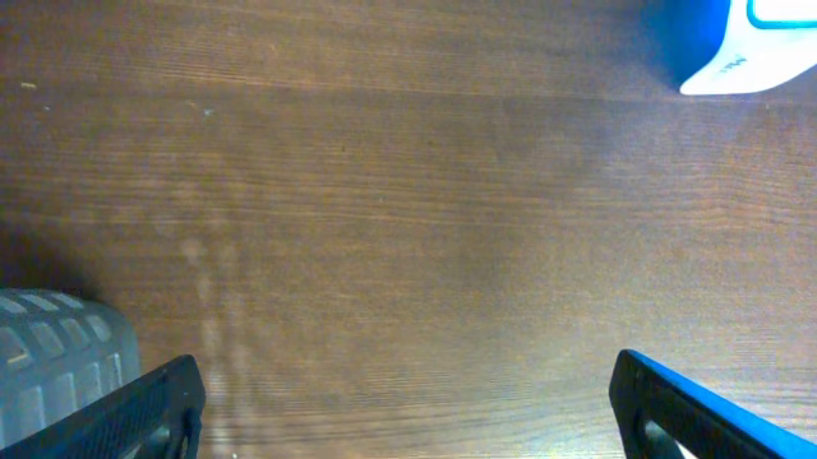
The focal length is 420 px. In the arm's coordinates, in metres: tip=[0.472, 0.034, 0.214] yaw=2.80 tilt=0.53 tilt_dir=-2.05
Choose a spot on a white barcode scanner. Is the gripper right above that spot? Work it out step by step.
White barcode scanner: at (767, 51)
Spot straight below the gripper: (385, 295)
Error right in the image ≈ 0.266 m
Error up in the image ≈ 0.175 m
Image right, in the arm's axes = (cos(yaw), sin(yaw)) = (cos(2.80), sin(2.80)) = (-0.942, 0.335)
Image up, in the arm's axes = (-sin(yaw), cos(yaw)) = (-0.335, -0.942)
Move = error right · image right + error up · image up = 0.266 · (-0.942, 0.335) + 0.175 · (-0.335, -0.942) = (-0.309, -0.076) m
Target = tip + move = (0.472, 0.034) + (-0.309, -0.076) = (0.163, -0.042) m
Length of the move = √((-0.309)² + (-0.076)²) = 0.318 m
Lined up (within 0.02 m)? 0.318 ≥ 0.02, so no
